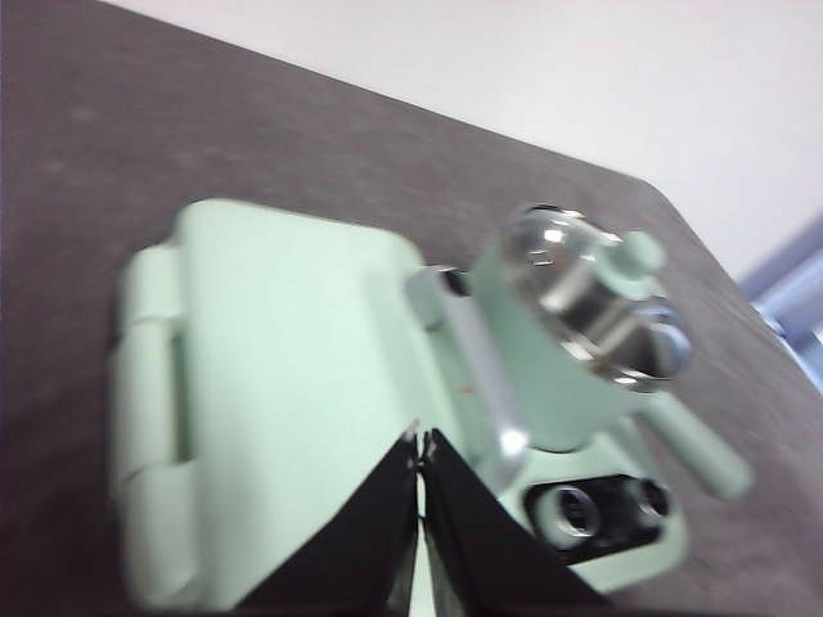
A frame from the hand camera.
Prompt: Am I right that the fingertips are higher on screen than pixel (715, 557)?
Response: yes

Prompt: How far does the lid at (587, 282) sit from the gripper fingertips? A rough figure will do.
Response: 277mm

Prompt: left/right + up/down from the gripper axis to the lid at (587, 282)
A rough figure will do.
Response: right by 105mm and down by 44mm

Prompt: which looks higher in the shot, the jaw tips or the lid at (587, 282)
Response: the lid at (587, 282)

